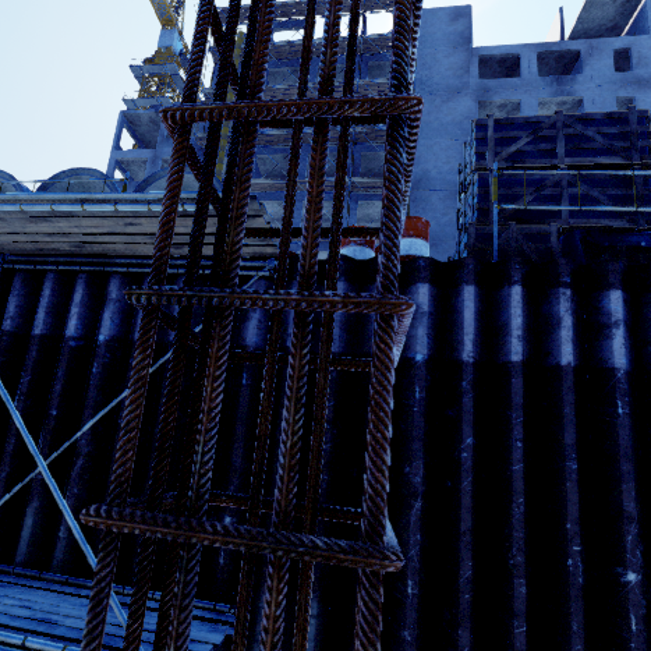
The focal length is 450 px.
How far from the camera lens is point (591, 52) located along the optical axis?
34.8 m

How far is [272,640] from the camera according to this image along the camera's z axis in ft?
2.11

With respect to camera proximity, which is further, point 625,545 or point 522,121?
point 522,121

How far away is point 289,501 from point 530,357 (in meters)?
5.04

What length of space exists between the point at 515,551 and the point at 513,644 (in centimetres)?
84

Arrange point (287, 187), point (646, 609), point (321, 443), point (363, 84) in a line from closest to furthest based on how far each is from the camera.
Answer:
point (321, 443), point (287, 187), point (646, 609), point (363, 84)

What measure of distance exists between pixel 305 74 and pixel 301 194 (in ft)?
109

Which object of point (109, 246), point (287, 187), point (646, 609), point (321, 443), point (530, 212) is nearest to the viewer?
point (321, 443)

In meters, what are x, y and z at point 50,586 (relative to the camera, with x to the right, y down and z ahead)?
(-2.99, 2.84, 4.42)

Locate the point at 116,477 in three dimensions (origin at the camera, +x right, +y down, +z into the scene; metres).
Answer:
(-0.37, 0.27, 0.73)

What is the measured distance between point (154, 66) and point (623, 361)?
60.0 meters

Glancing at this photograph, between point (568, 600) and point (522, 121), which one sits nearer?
point (568, 600)

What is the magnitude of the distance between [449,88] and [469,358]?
35537mm

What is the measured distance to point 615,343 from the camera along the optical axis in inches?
199

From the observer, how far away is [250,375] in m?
5.26

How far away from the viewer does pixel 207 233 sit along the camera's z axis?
16.5ft

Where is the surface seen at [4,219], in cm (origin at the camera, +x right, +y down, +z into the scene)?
(-373, -122, 492)

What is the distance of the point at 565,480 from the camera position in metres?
4.68

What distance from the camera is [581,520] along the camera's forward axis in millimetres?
4590

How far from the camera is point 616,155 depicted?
6.74 meters

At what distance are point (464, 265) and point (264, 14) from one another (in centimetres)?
477

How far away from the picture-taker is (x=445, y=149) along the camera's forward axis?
110 ft

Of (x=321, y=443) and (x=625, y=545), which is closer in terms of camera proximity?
(x=321, y=443)
